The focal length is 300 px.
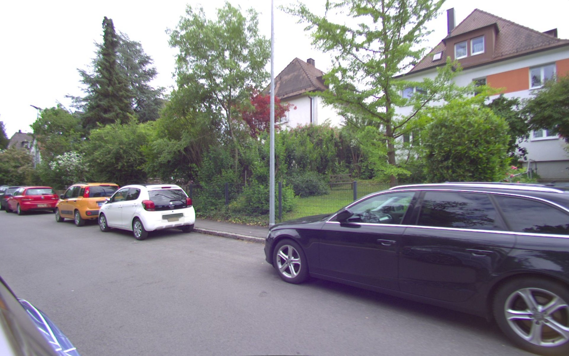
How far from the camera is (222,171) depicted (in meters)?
12.8

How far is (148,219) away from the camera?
24.9ft

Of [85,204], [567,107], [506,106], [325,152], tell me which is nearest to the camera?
[85,204]

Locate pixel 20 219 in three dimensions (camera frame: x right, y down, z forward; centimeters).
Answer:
(-1190, 190, 1352)

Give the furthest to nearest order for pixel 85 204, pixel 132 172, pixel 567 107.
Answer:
pixel 132 172
pixel 567 107
pixel 85 204

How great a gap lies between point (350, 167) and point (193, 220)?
47.7 feet

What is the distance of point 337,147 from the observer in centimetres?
2055

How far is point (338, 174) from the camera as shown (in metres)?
16.6

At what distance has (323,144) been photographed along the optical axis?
17.8 metres

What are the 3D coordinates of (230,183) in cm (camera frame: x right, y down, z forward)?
(-200, 25, 1195)

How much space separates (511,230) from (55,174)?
27.0 m

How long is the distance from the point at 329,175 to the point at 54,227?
1257 cm

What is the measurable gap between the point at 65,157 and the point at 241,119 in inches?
547

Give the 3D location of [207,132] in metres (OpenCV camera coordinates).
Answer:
(-3.42, -2.05, 13.93)

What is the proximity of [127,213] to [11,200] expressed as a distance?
1305cm

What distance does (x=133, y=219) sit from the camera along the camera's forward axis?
8.07 metres

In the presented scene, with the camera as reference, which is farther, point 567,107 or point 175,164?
point 175,164

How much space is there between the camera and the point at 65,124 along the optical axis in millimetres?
24621

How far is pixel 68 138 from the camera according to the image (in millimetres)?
22614

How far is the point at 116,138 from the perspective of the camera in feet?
58.1

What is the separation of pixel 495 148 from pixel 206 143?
1137 centimetres

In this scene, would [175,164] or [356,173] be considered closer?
[175,164]

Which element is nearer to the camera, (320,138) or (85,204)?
(85,204)
